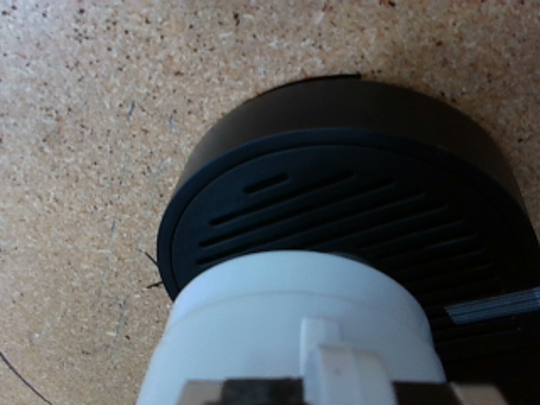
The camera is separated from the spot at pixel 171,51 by 15.4 cm.
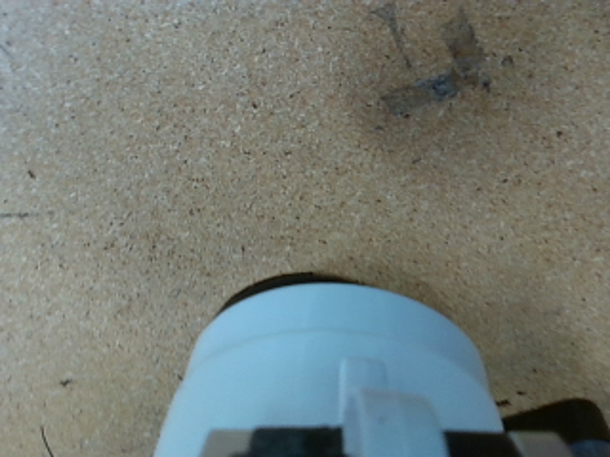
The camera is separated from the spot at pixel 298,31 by 23.5 cm.
